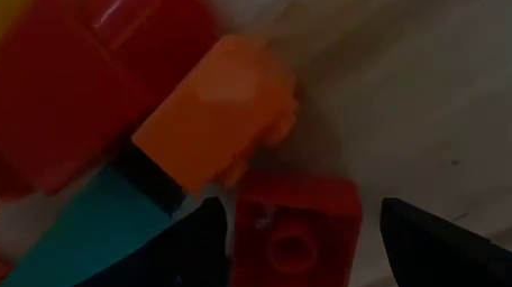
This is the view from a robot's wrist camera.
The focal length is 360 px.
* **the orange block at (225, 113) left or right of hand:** left
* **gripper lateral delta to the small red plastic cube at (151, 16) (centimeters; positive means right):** -3.6
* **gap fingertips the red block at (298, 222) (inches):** 0.7
